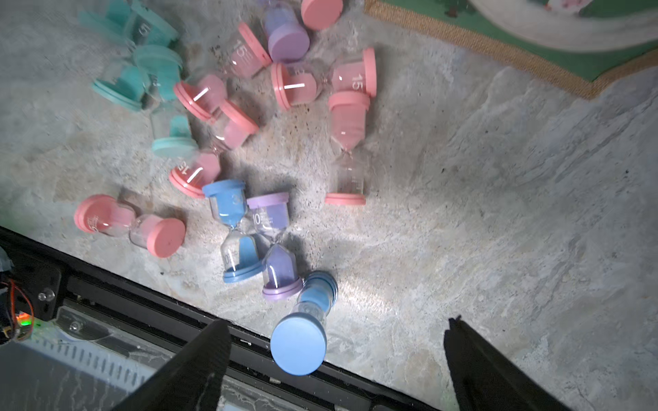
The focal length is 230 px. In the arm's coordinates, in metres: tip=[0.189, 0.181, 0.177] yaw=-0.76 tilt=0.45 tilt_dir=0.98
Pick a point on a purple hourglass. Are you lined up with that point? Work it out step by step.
Purple hourglass: pixel (267, 216)
Going straight down, the gripper lands at: (347, 245)
Gap right in the picture ~ -0.086 m
Gap up in the picture ~ 0.033 m
Picture right, in the arm's axes = (cos(yaw), sin(yaw)) = (cos(-0.76), sin(-0.76)) = (0.725, -0.689)
Picture up, in the arm's axes = (-sin(yaw), cos(yaw)) = (0.689, 0.725)
Move = gap right * picture right + gap up * picture up = -0.086 * (0.725, -0.689) + 0.033 * (0.689, 0.725) = (-0.040, 0.083) m
New position = tip + move = (0.189, 0.181) + (-0.040, 0.083) = (0.149, 0.264) m
Distance to move = sqrt((-0.040)**2 + 0.083**2) = 0.092 m
Lined up (within 0.02 m)? 0.092 >= 0.02, so no
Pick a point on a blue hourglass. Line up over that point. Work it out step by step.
Blue hourglass: pixel (307, 316)
Going straight down, the gripper lands at: (347, 245)
Gap right in the picture ~ -0.031 m
Gap up in the picture ~ -0.042 m
Picture right, in the arm's axes = (cos(yaw), sin(yaw)) = (cos(-0.76), sin(-0.76)) = (0.725, -0.689)
Picture up, in the arm's axes = (-sin(yaw), cos(yaw)) = (0.689, 0.725)
Move = gap right * picture right + gap up * picture up = -0.031 * (0.725, -0.689) + (-0.042) * (0.689, 0.725) = (-0.051, -0.009) m
New position = tip + move = (0.189, 0.181) + (-0.051, -0.009) = (0.138, 0.172) m
Distance to move = sqrt((-0.051)**2 + (-0.009)**2) = 0.052 m
Already lined up (within 0.02 m)? 0.052 >= 0.02, so no
